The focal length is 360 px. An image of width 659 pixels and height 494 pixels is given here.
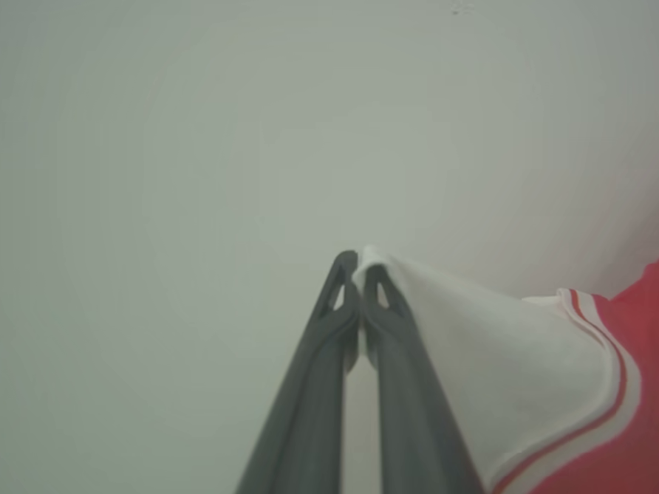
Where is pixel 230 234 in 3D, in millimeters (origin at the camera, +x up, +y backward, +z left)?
(9, -266, 68)

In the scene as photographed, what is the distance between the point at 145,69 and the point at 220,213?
0.146 metres

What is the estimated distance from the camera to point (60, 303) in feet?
0.920

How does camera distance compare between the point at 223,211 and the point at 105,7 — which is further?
the point at 105,7

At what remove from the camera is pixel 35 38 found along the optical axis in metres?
0.299

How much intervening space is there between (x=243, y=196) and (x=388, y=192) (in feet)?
0.335

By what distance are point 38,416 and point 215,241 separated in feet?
0.687

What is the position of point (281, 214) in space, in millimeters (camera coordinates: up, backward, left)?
(23, -263, 33)

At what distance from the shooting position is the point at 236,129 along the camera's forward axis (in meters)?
0.271

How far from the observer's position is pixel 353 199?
0.857 feet

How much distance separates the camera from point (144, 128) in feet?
0.914

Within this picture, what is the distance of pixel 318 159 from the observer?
0.264 meters

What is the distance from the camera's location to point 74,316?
0.925 ft

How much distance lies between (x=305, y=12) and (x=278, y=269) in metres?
0.221

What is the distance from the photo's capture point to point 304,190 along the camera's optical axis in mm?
263

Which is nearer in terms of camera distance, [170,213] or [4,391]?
[170,213]

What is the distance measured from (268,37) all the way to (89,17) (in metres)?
0.139

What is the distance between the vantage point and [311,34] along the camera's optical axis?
0.308 meters

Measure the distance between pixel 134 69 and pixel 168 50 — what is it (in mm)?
31

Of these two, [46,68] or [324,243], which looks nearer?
[324,243]

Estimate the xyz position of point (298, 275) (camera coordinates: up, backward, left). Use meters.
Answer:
(-0.020, -0.268, 0.022)
